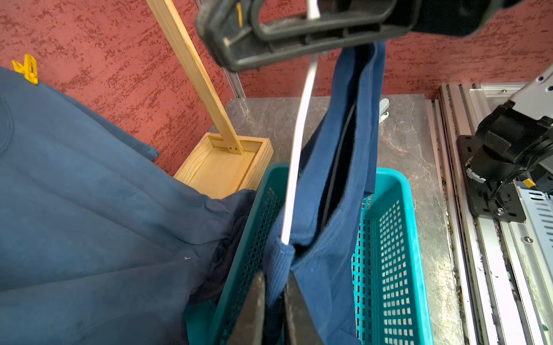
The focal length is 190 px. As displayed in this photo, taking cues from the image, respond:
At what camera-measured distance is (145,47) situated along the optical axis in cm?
50.2

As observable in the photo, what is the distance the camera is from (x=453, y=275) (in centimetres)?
32.7

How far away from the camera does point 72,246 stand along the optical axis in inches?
7.76

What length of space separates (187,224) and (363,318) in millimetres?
353

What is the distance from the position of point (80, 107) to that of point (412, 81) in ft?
2.764

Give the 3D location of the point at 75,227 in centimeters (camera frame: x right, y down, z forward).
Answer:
(-21.5, 5.7, 20.9)

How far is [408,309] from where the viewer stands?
24.7cm

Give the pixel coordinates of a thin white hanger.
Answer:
(299, 134)

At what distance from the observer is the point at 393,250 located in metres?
0.312

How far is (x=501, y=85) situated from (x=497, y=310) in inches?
22.43

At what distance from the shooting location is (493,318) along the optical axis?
0.290 m

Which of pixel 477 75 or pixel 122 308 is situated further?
pixel 477 75

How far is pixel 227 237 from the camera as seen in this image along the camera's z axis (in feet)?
1.342

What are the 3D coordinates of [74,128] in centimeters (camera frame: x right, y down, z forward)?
(-31.3, -6.4, 30.3)

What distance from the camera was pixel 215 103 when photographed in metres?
0.485

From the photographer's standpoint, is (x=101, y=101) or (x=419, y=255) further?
(x=101, y=101)

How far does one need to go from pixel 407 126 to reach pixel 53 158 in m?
0.711

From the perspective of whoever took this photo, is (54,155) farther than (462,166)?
No
